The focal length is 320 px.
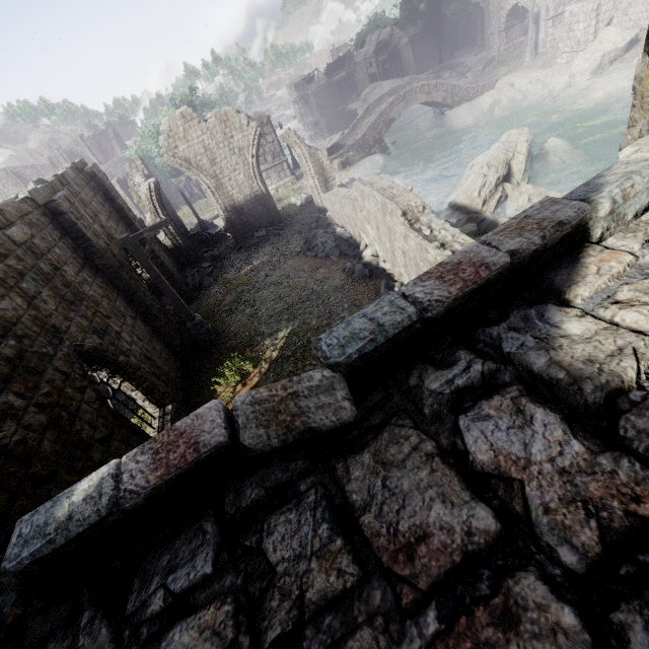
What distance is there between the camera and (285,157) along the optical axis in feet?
95.3

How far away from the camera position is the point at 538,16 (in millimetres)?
31391

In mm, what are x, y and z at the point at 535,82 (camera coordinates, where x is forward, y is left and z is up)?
(29422, -19170, 21928)

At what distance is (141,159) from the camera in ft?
82.8

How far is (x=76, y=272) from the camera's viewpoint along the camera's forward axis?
863 centimetres

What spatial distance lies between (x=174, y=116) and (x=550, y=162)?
2101 cm

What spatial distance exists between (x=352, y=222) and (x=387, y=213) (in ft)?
16.7

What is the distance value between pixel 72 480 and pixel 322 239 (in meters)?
13.3

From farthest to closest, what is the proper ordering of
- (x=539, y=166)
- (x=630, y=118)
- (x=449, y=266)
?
(x=539, y=166) → (x=630, y=118) → (x=449, y=266)

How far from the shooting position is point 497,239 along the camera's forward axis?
5.98ft

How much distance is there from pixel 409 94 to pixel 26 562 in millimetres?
39169

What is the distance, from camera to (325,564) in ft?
3.99

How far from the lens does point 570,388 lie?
1.36m

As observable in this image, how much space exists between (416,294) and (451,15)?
6655 cm

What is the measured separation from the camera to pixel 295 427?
150cm

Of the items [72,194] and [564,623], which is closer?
[564,623]

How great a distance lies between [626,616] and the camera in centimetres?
88

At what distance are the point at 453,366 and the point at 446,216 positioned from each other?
17437 mm

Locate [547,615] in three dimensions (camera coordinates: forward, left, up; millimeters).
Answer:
(933, -640, -835)

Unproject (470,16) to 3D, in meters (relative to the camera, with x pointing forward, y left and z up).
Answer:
(52.88, -23.71, 50.15)

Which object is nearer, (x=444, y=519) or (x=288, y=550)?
(x=444, y=519)

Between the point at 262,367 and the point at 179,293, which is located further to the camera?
the point at 179,293

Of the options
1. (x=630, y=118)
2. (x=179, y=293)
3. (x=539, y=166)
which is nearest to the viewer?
(x=630, y=118)
